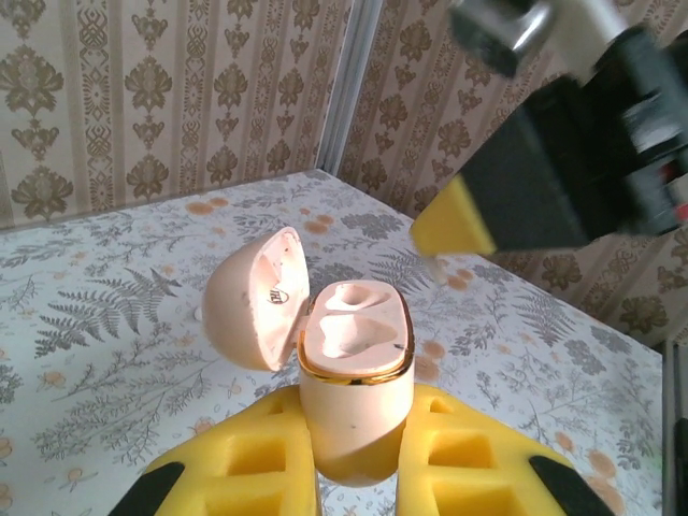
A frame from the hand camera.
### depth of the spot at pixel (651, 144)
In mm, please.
~132 millimeters

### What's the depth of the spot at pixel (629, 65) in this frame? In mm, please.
~132 millimeters

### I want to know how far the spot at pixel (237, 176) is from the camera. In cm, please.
~78.6 centimeters

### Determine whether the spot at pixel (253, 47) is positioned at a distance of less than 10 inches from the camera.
No

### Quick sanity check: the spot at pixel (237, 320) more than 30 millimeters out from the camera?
Yes

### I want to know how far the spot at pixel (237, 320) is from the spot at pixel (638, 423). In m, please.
~0.584 meters

